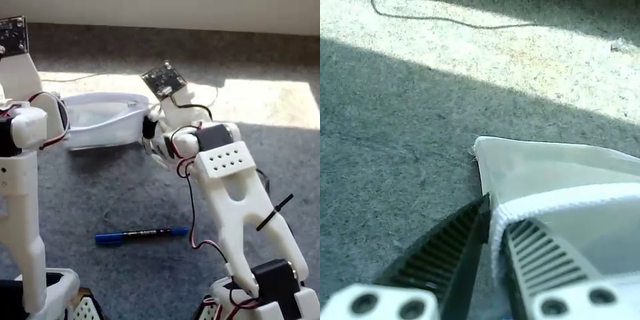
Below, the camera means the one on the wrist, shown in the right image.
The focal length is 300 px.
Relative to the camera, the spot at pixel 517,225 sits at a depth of 113 millimeters.
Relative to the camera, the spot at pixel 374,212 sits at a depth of 301 millimeters.
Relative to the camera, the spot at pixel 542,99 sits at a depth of 320 millimeters.
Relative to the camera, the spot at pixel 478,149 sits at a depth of 299 millimeters.
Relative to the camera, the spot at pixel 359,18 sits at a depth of 336 millimeters.
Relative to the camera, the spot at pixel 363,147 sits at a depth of 312 millimeters.
